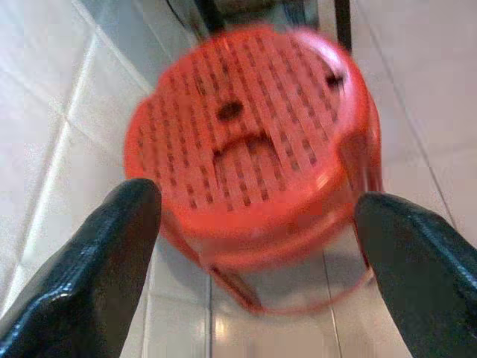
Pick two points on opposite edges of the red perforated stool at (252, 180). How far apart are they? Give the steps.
Physical size ~ 29.9 cm
Edges: (187, 256), (354, 64)
Apparent size = sqrt((354 - 187)**2 + (256 - 64)**2) = 254 px
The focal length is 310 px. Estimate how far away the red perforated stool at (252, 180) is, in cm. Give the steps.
Distance from the camera = focal length * physical size / apparent size = 310 * 29.9 / 254 = 36.5 cm
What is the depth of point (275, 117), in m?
0.336
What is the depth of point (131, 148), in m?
0.379
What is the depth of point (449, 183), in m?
0.724
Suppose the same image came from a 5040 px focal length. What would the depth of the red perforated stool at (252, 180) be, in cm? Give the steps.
Distance from the camera = focal length * physical size / apparent size = 5040 * 29.9 / 254 = 593.3 cm
